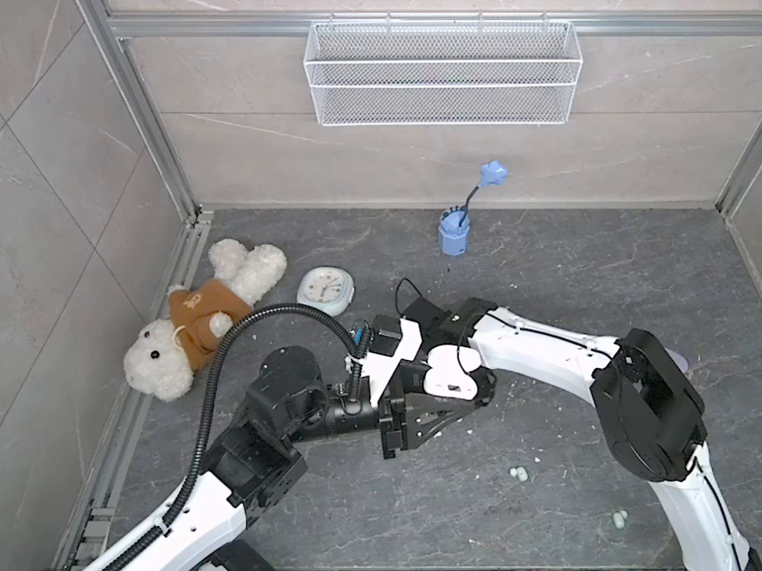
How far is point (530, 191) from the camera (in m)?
1.252
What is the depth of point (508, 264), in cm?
112.9
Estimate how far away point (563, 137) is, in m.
1.129
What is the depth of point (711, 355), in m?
1.008
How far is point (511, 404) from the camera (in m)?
0.945
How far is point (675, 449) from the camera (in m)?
0.548
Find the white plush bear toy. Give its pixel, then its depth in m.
(246, 275), 0.979 m
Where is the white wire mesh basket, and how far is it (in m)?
(519, 80), 0.899 m
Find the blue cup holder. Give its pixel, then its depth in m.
(454, 230), 1.094 m
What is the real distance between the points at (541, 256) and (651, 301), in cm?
22.7
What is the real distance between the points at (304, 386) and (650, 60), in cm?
85.0
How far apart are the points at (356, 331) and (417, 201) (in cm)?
74.3
